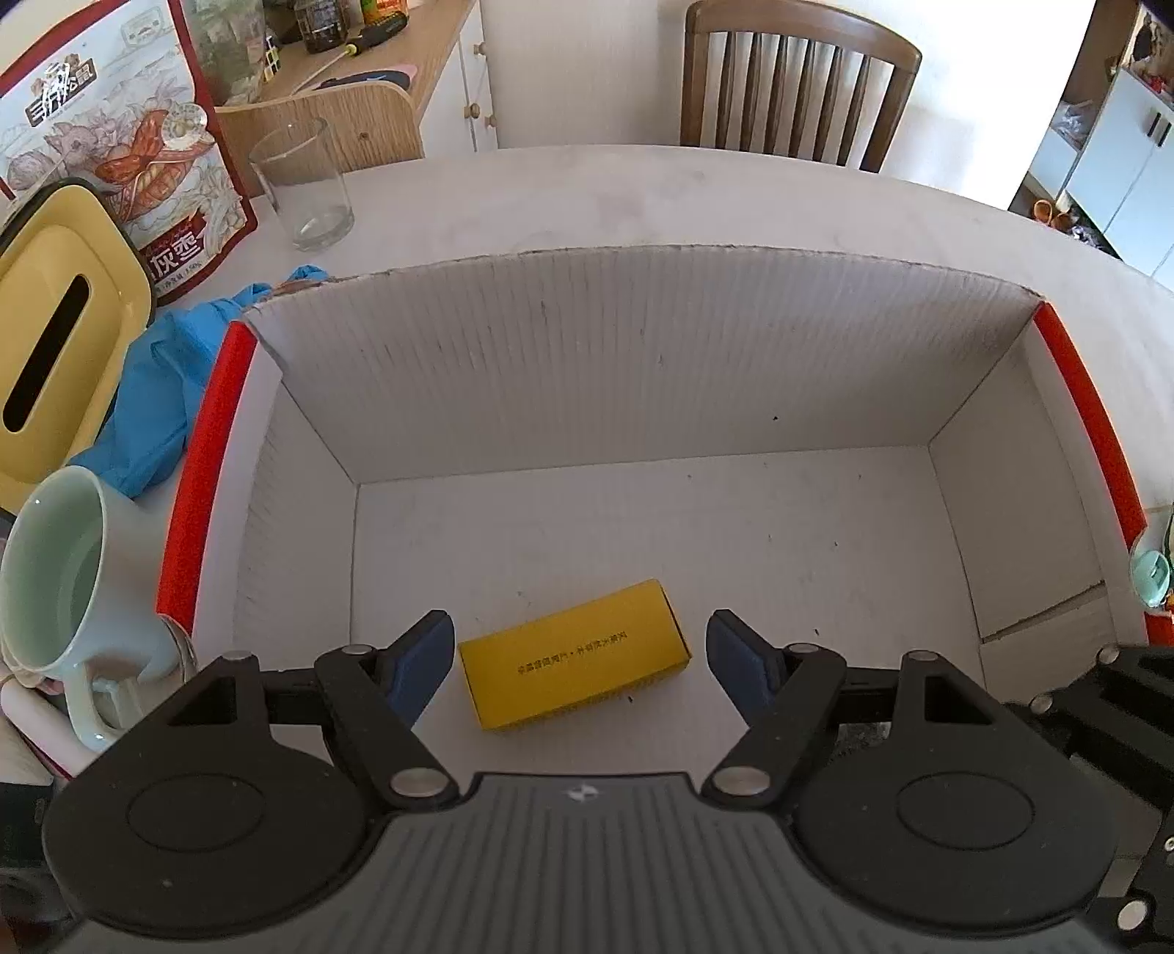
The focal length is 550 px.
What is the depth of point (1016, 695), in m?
0.159
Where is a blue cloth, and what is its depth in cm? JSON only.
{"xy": [136, 452], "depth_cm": 21.0}
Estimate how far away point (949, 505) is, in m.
0.216
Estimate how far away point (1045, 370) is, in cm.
14.2
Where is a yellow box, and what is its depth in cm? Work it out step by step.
Position in the image: (593, 650)
Edge pixels: (470, 691), (675, 622)
Size in the image = √((675 − 470)² + (691 − 622)²) = 216 px
Real size ≈ 6.9 cm
Distance from the camera = focal length × real size / size in the image = 550 × 6.9 / 216 = 17.6 cm
